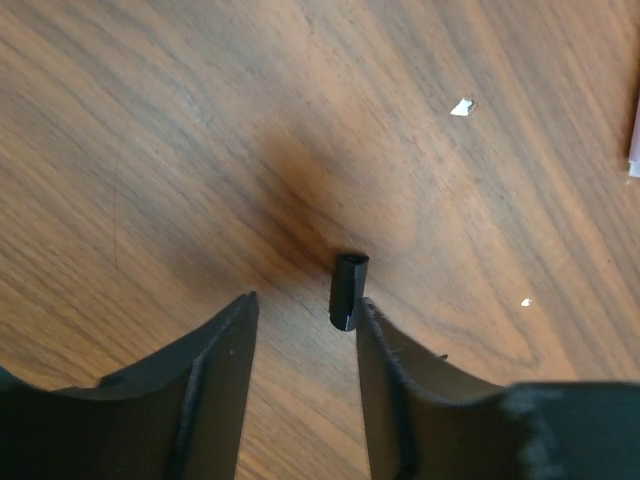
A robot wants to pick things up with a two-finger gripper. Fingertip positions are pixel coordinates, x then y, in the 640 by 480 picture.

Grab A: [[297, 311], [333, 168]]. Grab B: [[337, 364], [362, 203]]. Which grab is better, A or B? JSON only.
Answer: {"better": "B", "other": "misses"}

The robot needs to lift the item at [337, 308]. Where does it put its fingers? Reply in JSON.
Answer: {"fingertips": [[330, 351], [363, 219]]}

